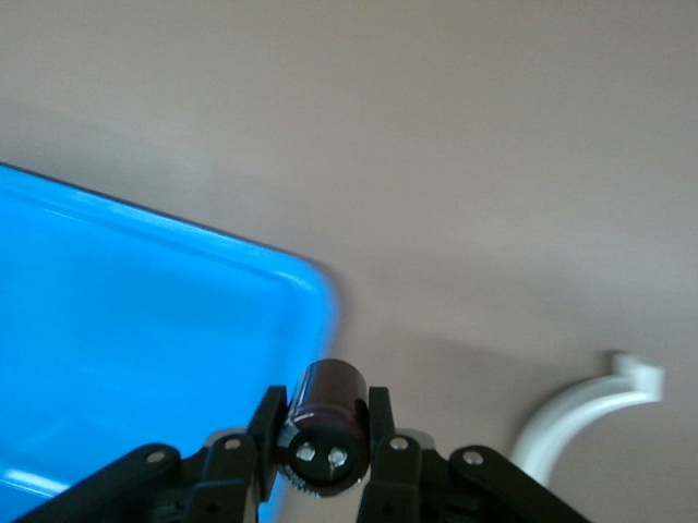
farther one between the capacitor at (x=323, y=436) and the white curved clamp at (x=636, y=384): white curved clamp
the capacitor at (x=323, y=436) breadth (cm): 3
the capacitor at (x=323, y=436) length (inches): 2
